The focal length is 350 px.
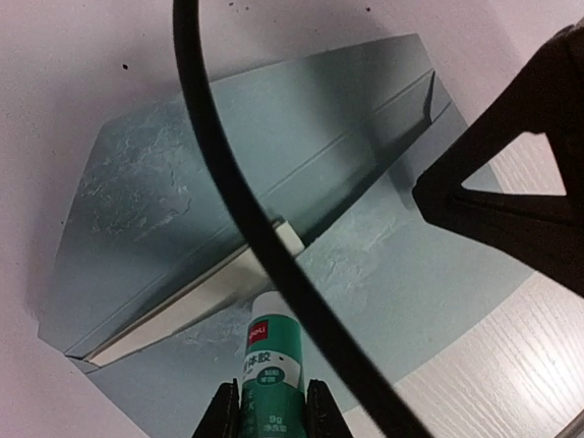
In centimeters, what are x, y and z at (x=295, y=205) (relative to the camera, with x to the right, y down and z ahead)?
(0.1, -0.5, 13.5)

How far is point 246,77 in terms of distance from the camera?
124 millimetres

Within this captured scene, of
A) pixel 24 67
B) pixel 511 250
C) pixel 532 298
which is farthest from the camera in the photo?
pixel 532 298

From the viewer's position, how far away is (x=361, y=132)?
130mm

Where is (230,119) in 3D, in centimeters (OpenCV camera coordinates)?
(-2.3, -3.8, 12.7)

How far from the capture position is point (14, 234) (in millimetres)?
132

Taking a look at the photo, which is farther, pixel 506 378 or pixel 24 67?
pixel 506 378

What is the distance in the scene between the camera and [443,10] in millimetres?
120

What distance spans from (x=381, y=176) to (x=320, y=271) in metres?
0.04

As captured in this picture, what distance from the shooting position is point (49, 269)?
0.447 feet

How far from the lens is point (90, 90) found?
12.1cm

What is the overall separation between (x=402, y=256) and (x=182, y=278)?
0.305 ft

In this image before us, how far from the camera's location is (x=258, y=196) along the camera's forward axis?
133mm

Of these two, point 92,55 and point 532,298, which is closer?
point 92,55

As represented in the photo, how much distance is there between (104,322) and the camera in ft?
0.47

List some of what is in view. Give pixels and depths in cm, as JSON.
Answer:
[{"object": "green-and-white glue stick", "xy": [269, 364], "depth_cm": 9.6}, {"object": "letter", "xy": [187, 309], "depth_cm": 14.2}]

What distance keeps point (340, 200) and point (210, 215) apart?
0.05m

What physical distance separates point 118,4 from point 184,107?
0.188 feet
